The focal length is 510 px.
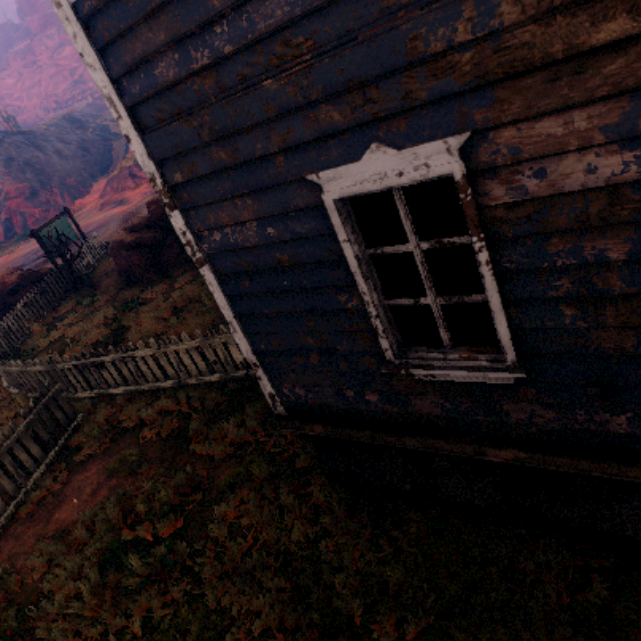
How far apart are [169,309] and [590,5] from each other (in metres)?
11.0

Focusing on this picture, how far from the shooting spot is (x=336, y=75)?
2865 mm

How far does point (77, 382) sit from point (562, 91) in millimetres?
9711

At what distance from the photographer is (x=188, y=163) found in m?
3.80

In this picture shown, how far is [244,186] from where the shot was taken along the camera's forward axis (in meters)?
3.68

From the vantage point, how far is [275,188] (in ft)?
11.7

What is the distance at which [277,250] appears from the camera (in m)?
3.92

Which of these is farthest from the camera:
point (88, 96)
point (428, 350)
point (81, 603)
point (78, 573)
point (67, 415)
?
point (88, 96)

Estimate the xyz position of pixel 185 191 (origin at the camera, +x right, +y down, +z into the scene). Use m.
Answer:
(-1.10, -1.04, 4.00)

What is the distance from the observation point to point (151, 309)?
1255 cm

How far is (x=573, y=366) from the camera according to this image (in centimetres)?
334

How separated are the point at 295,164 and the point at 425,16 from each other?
1.19 m

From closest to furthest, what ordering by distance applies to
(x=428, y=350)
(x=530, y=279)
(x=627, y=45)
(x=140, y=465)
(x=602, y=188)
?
(x=627, y=45) < (x=602, y=188) < (x=530, y=279) < (x=428, y=350) < (x=140, y=465)

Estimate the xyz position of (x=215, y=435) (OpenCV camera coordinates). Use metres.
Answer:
(-1.54, 1.64, 7.27)

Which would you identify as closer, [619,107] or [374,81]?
[619,107]

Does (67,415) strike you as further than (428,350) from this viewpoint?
Yes

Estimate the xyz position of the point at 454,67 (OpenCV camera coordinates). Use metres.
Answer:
(0.66, -1.27, 2.59)

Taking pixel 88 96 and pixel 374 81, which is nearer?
pixel 374 81

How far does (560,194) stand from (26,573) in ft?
23.6

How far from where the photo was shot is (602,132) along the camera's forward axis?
2483 mm

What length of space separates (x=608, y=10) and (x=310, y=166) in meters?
1.70

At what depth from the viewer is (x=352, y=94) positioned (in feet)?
9.55

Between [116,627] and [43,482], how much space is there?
349 cm
